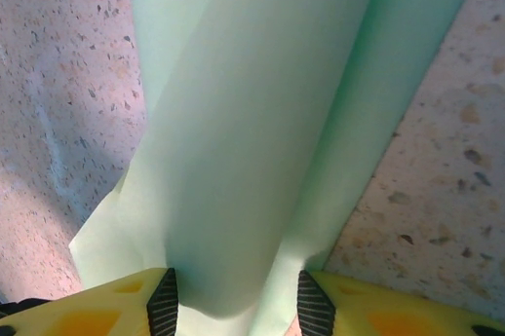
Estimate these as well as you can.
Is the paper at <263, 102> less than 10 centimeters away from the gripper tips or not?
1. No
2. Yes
2.
